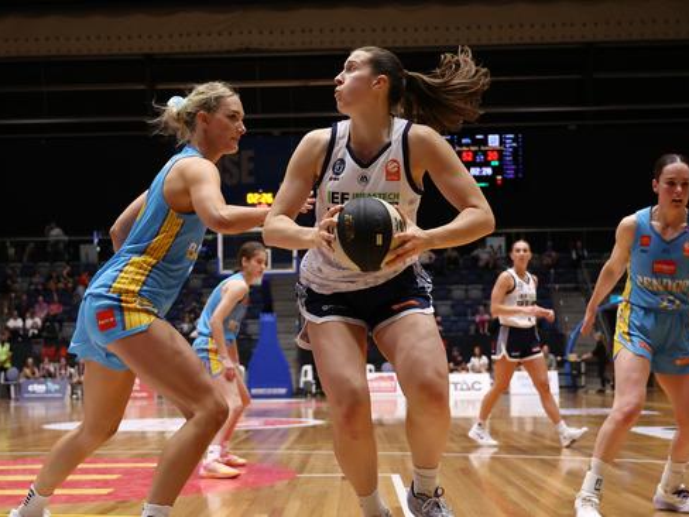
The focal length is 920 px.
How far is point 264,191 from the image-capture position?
21103mm

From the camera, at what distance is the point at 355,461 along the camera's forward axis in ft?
11.8

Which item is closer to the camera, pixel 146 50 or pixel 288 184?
pixel 288 184

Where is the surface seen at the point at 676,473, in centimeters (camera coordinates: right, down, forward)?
(190, 123, 521)

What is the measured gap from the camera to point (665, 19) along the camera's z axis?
2239 centimetres

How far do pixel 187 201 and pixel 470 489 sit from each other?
311cm

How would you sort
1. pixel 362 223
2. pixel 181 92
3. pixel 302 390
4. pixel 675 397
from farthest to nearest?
1. pixel 181 92
2. pixel 302 390
3. pixel 675 397
4. pixel 362 223

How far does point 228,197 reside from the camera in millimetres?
21434

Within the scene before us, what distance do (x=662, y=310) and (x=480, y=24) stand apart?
61.8ft

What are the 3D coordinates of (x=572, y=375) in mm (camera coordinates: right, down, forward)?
(5214, 2663, 20868)

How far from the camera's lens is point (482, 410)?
938cm

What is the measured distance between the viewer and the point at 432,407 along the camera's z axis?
3.55 metres

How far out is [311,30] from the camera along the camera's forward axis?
2322 cm

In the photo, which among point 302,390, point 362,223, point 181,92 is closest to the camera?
point 362,223

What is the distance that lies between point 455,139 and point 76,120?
10.9 meters

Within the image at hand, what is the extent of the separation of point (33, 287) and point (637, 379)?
69.9ft

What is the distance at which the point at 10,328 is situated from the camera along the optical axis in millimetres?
22165

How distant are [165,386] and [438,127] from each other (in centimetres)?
167

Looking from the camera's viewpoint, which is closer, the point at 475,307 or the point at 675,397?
the point at 675,397

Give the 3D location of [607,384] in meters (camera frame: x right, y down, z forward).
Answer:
(6.03, 2.89, 20.87)

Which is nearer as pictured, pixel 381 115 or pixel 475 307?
pixel 381 115

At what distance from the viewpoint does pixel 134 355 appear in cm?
379

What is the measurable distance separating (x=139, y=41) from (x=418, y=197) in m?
21.4
